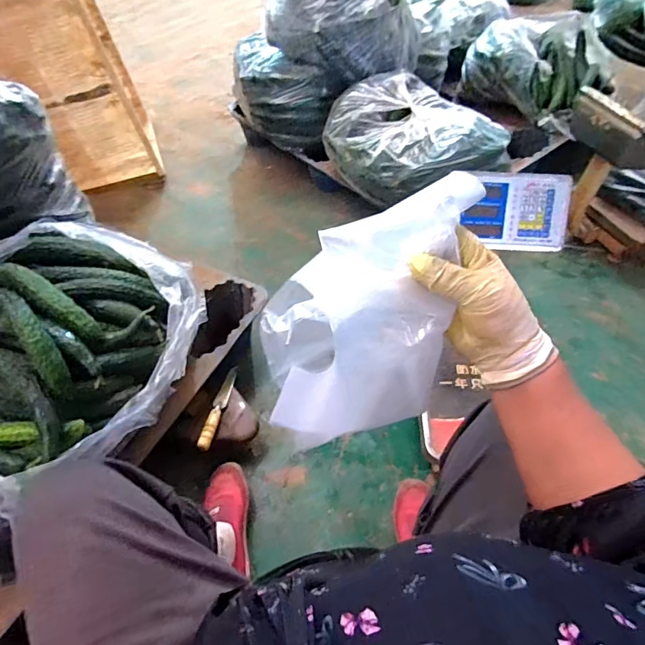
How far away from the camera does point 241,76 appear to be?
140.9 cm

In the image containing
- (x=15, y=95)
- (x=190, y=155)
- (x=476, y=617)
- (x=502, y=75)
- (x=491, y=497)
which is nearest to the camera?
(x=476, y=617)

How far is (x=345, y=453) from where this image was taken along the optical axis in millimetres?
937

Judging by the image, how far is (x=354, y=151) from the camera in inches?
45.68

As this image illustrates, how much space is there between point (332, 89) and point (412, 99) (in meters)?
0.27

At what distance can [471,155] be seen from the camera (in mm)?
1097

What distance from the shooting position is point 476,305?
34.0 cm

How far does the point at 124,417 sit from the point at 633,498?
2.103 ft

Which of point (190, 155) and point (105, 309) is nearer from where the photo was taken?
point (105, 309)

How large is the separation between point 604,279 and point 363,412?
1.20 meters

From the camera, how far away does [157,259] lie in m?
0.83

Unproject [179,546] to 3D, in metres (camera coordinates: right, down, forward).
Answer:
(-0.146, 0.228, 0.458)

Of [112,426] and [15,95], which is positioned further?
[15,95]

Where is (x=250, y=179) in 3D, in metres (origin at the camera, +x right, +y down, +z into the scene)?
(-0.259, -0.514, 1.610)

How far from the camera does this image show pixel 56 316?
2.245ft

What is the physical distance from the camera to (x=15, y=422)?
2.266ft

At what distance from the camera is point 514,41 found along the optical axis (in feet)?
5.17

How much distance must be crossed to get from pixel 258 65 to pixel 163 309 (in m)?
0.99

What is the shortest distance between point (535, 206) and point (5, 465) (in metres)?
1.00

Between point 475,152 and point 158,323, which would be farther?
point 475,152

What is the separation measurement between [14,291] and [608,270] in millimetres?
1452

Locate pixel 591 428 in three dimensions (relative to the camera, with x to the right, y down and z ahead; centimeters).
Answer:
(20.7, 8.1, 34.5)

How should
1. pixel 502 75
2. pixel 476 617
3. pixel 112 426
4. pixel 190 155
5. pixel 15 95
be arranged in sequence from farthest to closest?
1. pixel 190 155
2. pixel 502 75
3. pixel 15 95
4. pixel 112 426
5. pixel 476 617
